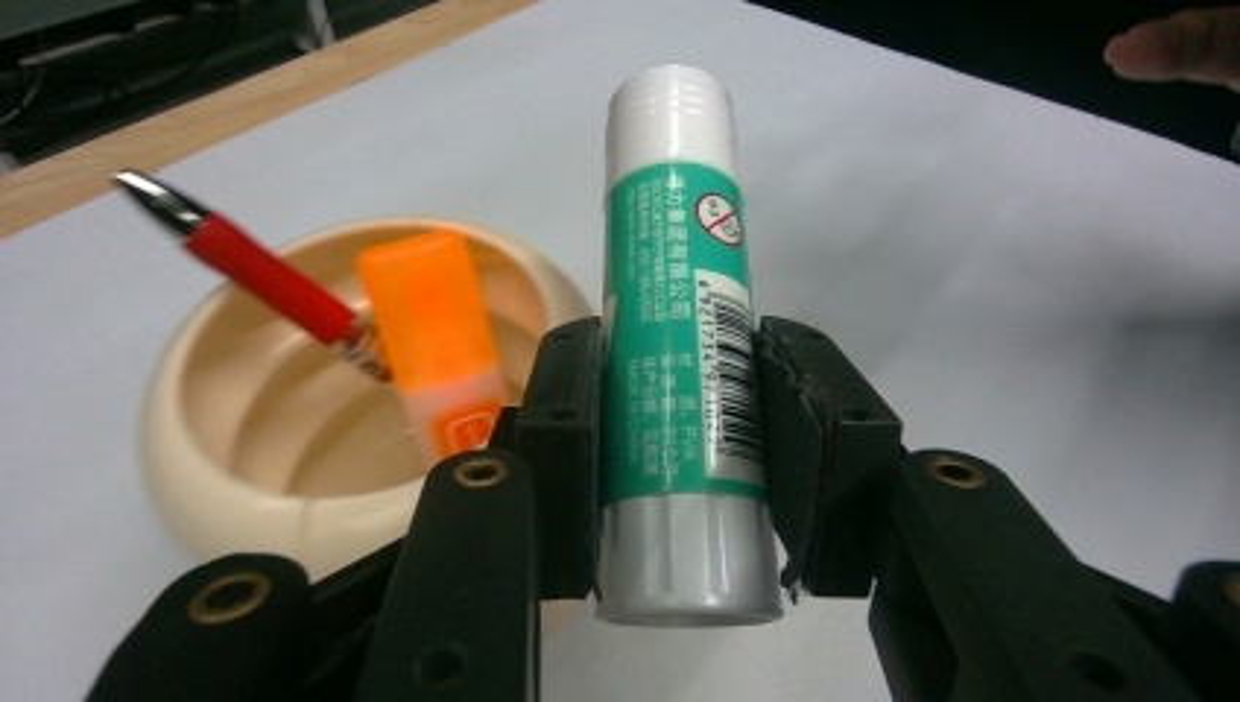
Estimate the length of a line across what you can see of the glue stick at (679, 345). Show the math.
True size ≈ 2.0 cm
Edge pixels: (606, 345), (750, 345)
Size in the image = 750 - 606 = 144 px
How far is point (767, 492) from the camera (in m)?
0.08
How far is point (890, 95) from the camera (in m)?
0.41
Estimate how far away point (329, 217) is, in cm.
31.9
